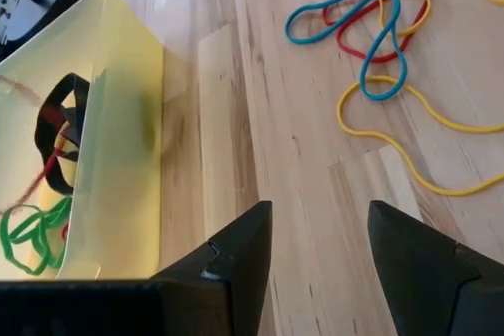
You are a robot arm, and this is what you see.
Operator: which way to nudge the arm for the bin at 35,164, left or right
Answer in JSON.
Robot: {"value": "left"}
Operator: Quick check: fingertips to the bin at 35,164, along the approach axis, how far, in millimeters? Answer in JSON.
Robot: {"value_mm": 205}
